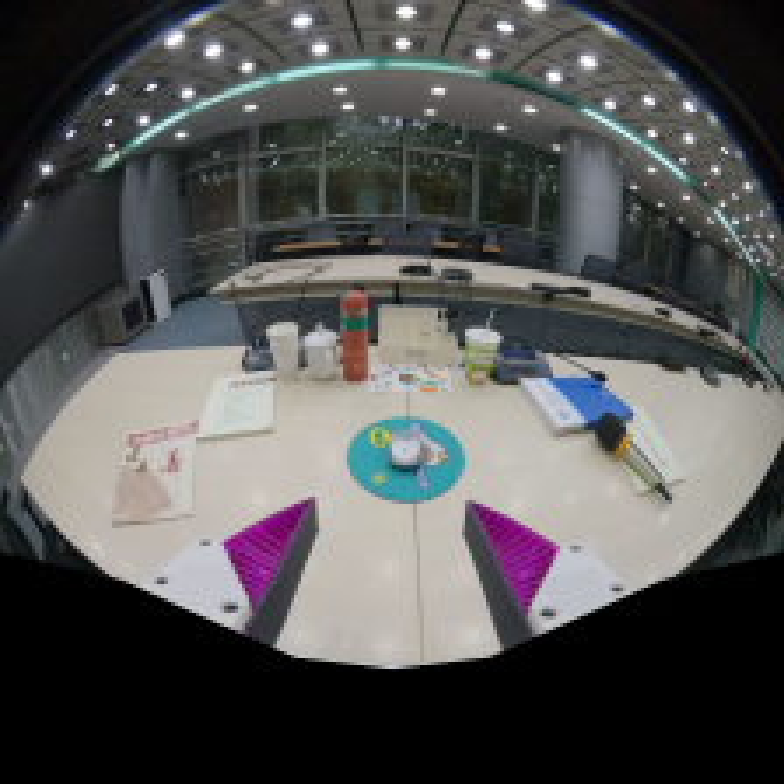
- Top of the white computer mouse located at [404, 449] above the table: 4 cm
